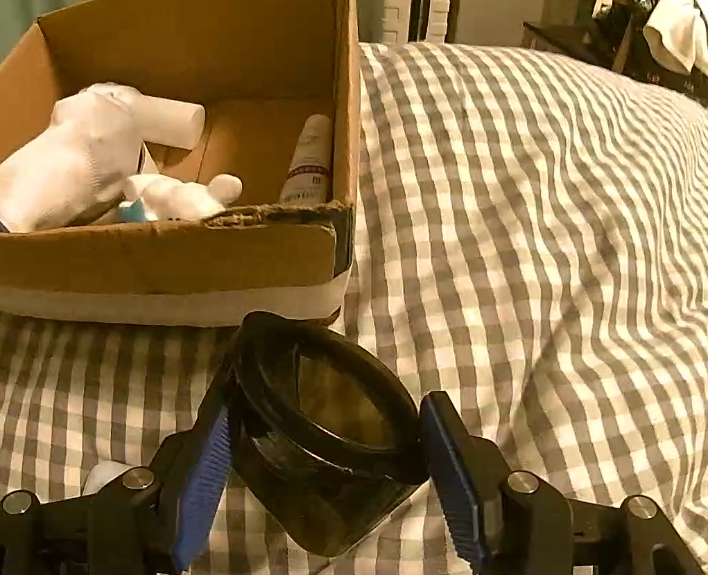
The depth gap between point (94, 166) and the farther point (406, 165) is 78 mm.
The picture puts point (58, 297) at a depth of 172 mm.
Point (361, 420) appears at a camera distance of 115 mm.
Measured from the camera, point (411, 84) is 298 mm away.
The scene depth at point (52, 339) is 208 mm.
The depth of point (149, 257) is 143 mm.
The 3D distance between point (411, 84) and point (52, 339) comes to 304 mm.
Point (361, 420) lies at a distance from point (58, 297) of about 159 mm.
